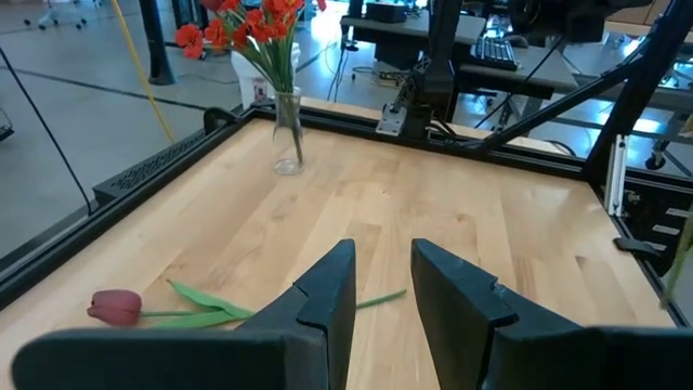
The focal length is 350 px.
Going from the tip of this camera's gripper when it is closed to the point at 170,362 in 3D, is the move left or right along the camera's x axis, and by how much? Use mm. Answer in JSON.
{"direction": "left", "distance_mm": 28}

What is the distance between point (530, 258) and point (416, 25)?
3.171ft

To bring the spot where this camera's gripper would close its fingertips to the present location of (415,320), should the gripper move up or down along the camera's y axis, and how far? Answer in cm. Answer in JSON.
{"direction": "down", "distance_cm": 11.9}

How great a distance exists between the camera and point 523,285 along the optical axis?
455 millimetres

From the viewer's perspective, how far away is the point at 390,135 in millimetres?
757

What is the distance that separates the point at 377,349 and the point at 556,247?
1.100 ft

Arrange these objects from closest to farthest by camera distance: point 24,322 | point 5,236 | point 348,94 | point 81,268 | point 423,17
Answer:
point 24,322
point 81,268
point 423,17
point 5,236
point 348,94

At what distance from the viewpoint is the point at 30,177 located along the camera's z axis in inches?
83.30

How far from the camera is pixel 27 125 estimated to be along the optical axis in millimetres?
2606

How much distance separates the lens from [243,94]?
2592 mm

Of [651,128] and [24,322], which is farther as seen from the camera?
[651,128]

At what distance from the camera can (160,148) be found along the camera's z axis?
2.477m

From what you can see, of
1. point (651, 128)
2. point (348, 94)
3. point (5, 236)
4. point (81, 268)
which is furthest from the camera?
point (348, 94)

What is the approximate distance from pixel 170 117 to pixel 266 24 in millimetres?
2854

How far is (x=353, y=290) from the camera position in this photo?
91mm

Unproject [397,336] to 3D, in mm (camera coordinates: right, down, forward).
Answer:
(52, 149, 378)

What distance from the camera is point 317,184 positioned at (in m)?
0.605

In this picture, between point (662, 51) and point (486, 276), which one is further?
point (662, 51)

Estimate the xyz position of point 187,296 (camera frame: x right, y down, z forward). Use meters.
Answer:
(-0.179, 0.108, 0.387)

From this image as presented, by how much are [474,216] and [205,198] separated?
43.1cm

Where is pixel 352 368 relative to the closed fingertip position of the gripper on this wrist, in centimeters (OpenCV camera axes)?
(-0.7, 14.9, 23.5)

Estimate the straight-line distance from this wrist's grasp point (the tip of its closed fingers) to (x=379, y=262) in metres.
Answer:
0.365

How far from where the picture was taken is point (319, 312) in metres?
0.062

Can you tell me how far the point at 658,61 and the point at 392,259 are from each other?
21.73 inches

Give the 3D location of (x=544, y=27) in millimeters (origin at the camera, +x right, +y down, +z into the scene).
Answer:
(225, -197, 401)

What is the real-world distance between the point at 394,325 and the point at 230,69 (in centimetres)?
419.6

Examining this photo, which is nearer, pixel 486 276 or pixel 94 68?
pixel 486 276
